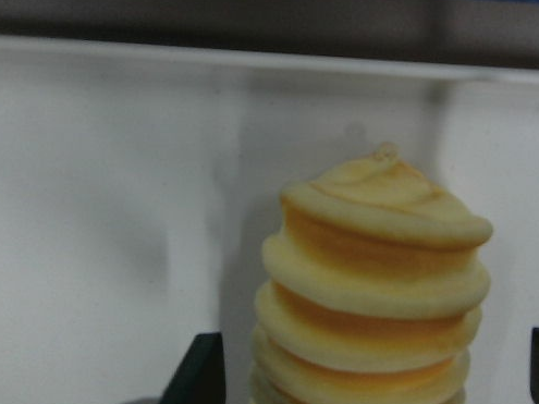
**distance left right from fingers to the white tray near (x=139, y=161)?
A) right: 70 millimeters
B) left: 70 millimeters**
B

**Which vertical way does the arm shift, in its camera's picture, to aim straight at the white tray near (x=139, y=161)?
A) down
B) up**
B

